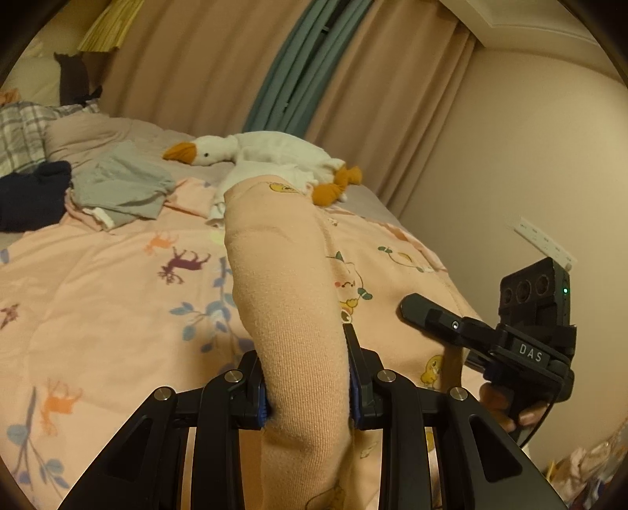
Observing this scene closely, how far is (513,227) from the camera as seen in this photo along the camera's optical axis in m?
0.961

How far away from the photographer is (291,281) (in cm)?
9.5

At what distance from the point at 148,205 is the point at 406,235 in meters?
0.895

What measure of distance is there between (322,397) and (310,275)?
0.049 metres

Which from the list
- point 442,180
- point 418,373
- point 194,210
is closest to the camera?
point 418,373

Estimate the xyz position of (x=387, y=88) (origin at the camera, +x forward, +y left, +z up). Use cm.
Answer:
(118.9, -48.5, 116.8)

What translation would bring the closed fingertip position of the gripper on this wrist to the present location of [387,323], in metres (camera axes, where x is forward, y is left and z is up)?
(0.020, -0.049, -0.001)

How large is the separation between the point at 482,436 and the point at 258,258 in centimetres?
11.0

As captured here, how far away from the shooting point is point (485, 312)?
3.522 feet

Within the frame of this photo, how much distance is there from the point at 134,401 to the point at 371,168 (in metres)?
1.683

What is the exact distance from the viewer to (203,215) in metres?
0.578

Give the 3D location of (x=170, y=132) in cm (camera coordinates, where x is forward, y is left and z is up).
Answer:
(95.0, 73.7, 71.6)

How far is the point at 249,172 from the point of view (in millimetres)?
638

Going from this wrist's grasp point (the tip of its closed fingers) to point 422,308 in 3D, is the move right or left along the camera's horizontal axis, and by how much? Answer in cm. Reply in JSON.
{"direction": "right", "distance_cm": 7.3}

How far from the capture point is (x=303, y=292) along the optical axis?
0.093m

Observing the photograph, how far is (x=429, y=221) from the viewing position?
5.044ft

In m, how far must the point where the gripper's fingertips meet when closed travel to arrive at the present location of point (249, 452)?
0.185

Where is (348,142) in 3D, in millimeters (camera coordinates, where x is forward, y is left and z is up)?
(1370, -226, 802)

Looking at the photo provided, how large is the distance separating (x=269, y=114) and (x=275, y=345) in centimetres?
143.0

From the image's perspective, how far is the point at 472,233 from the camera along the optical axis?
1211mm

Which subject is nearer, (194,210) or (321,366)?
(321,366)

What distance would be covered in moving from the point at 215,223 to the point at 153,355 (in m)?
0.400

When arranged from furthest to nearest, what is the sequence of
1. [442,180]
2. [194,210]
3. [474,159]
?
[442,180] > [474,159] > [194,210]

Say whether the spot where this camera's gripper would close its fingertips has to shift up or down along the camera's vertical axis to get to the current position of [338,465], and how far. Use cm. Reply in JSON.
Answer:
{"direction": "down", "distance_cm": 4.4}

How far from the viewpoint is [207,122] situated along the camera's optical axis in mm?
1100

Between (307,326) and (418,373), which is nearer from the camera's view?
(307,326)

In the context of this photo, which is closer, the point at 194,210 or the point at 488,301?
the point at 194,210
